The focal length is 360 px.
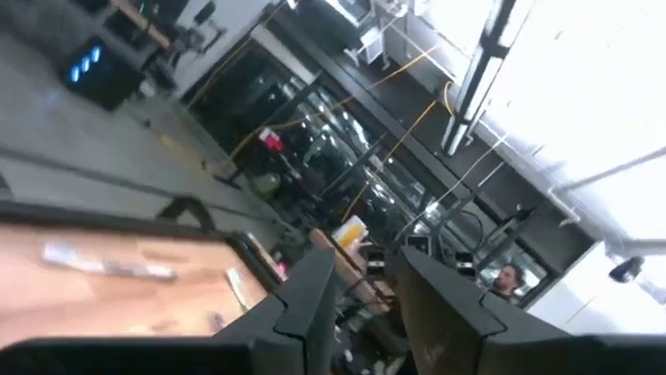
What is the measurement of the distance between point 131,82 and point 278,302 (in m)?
3.887

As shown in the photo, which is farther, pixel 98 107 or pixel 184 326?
pixel 98 107

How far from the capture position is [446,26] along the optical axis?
3.725 meters

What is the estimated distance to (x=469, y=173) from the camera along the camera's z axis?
4.807 meters

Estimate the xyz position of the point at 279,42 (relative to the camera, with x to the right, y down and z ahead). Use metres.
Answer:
(-0.713, -1.946, 4.911)

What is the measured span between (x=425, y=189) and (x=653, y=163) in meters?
2.332

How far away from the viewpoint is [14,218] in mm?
350

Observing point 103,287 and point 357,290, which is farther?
point 357,290

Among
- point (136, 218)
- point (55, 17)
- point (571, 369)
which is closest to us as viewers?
point (571, 369)

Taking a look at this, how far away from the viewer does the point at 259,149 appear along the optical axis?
16.145 ft

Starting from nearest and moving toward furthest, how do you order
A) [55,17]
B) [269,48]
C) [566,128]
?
[55,17]
[566,128]
[269,48]

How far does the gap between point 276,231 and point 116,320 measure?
4.699 m

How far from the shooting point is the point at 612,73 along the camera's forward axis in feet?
8.613

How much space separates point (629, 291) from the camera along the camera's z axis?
411.1 centimetres

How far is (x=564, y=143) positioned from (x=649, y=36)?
1530mm

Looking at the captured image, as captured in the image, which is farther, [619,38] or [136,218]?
[619,38]

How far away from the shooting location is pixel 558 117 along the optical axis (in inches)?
134.31

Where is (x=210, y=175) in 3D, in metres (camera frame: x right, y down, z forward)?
(-1.498, -0.143, 4.451)

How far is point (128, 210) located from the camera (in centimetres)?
234.6

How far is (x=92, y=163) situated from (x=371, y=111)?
10.952 feet

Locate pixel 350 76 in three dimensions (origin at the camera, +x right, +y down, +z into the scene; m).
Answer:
(0.233, -1.473, 4.879)

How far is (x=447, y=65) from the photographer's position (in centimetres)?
418.8

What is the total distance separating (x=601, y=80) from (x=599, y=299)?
2811mm
